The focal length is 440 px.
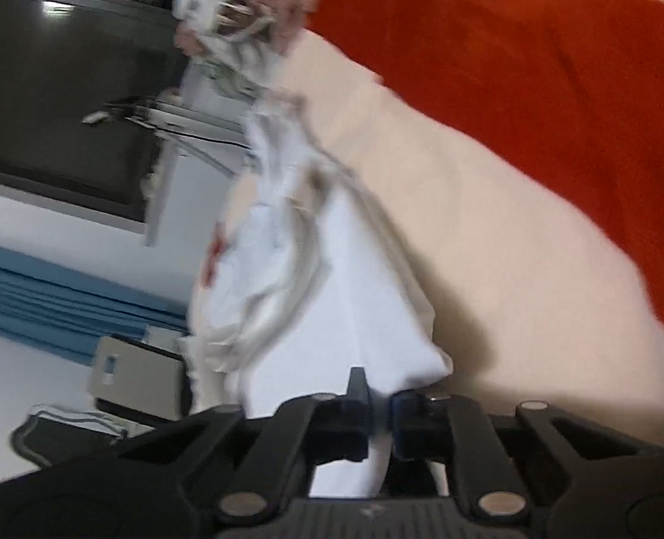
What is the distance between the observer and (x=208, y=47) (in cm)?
113.7

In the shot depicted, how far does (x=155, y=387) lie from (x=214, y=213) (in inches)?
30.31

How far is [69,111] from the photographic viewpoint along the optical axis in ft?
5.095

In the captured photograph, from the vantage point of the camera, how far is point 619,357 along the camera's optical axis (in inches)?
3.93

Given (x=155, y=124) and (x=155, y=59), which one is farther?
(x=155, y=59)

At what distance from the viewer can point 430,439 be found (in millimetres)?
89

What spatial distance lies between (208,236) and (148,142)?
1.594ft

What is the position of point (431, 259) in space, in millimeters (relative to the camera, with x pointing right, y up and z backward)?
(41, 4, -180)

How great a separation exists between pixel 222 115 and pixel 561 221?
157.5 cm

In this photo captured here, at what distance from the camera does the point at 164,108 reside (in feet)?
4.274

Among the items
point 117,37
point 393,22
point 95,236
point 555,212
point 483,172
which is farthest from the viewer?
point 95,236

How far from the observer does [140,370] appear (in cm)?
138.5

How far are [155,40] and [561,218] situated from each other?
180.8 cm

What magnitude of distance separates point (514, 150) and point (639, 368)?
9.6 centimetres

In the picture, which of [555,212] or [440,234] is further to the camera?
[440,234]

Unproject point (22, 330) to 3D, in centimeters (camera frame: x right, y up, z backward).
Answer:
(-148.7, -29.2, -172.4)

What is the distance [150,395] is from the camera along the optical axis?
1320 millimetres

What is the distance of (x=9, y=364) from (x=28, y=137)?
104.1 cm

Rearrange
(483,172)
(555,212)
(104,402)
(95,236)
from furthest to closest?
(95,236), (104,402), (483,172), (555,212)

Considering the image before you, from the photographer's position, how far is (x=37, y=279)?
1.697m

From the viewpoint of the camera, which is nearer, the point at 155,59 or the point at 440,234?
the point at 440,234

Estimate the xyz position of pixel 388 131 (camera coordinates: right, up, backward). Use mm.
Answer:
(32, 81, -251)

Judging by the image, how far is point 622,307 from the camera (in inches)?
4.03
